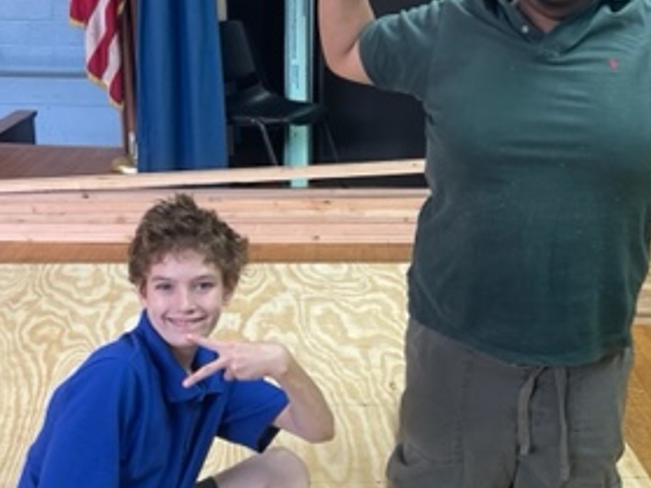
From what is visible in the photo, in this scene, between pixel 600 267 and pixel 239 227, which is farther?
pixel 239 227

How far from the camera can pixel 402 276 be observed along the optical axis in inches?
160

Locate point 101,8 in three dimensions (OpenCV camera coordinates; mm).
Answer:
(-946, -995, 4695)

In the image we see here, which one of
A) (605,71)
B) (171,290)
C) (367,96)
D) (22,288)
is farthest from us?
(367,96)

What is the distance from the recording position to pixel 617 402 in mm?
2266

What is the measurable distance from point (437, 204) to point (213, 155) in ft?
9.06

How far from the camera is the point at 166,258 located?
1731 mm

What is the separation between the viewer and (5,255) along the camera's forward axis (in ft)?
14.6

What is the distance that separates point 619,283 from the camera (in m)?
2.16

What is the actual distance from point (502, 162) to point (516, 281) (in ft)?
0.79

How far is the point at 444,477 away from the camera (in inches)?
93.1

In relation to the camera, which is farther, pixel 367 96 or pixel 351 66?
pixel 367 96

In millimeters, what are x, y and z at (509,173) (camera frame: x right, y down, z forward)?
(358, -135, 2097)

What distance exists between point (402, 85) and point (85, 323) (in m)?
1.76

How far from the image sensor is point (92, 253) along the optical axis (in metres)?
4.47

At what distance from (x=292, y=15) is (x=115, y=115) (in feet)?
4.57

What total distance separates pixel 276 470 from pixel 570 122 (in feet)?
2.86

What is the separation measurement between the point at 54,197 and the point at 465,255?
2.81 meters

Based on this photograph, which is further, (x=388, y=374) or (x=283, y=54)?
(x=283, y=54)

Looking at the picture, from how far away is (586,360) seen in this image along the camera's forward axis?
2181 mm

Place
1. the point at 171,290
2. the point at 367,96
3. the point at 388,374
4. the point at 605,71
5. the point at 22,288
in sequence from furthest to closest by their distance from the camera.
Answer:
the point at 367,96
the point at 22,288
the point at 388,374
the point at 605,71
the point at 171,290

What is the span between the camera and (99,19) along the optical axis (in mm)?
4709

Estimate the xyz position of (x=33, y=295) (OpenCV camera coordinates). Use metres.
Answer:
(-1.02, 0.18, 3.84)
